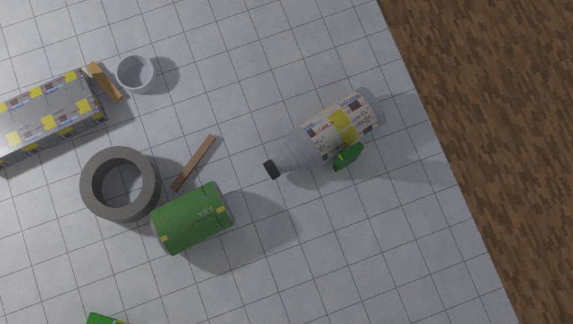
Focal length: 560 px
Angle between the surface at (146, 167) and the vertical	90°
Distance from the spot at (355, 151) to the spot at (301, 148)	7.9cm
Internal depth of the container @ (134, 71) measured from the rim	3.0cm
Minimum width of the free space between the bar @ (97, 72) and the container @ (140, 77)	0.9cm
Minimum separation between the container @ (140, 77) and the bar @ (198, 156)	12.3cm
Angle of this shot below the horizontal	78°
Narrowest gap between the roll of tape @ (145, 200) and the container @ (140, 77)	9.5cm
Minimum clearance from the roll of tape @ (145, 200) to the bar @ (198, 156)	1.4cm
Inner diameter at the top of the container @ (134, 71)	5.4cm
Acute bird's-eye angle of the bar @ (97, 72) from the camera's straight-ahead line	42°
